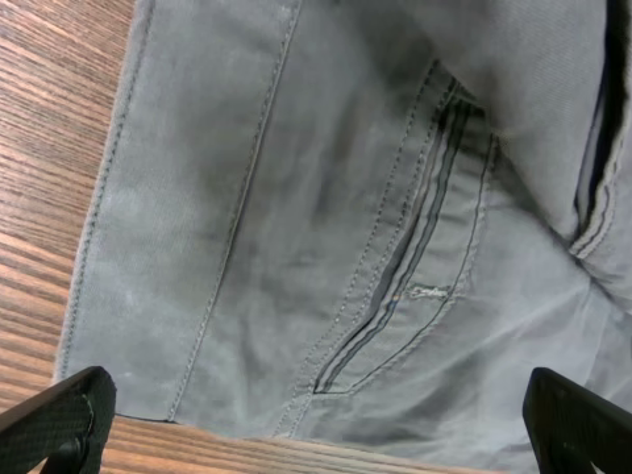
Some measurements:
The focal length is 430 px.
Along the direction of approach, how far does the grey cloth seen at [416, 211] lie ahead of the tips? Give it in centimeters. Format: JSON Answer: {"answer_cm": 8.7}
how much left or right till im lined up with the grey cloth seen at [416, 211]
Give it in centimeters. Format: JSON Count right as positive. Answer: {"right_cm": 3.8}
